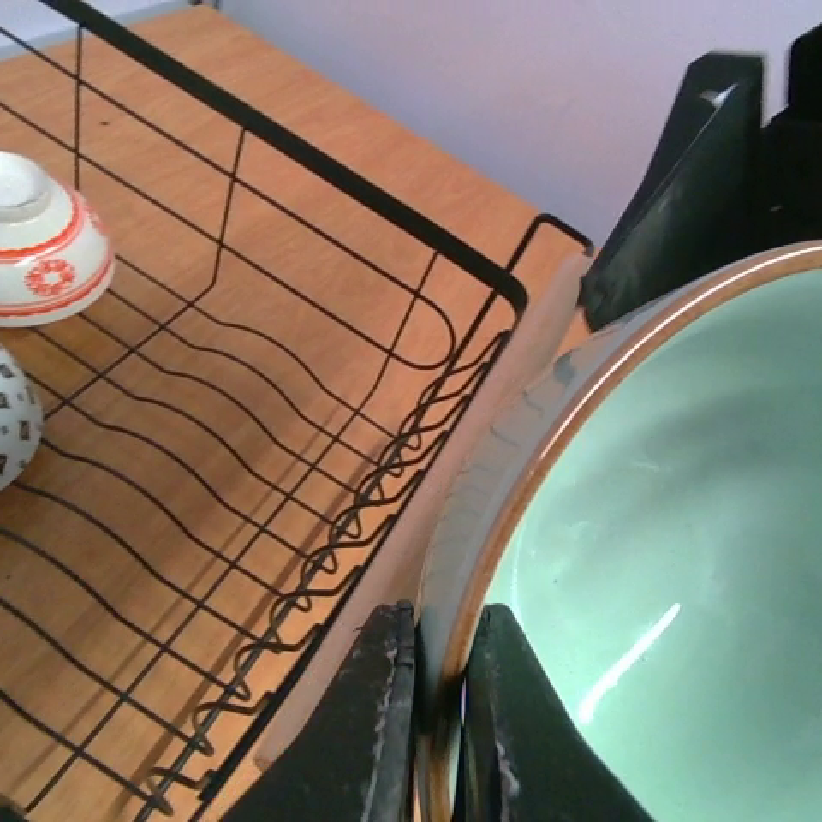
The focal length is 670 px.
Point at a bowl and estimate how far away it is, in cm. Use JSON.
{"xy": [2, 247], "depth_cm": 36.5}
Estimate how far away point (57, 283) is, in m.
0.386
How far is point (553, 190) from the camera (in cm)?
75.3
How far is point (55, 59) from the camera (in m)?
0.594
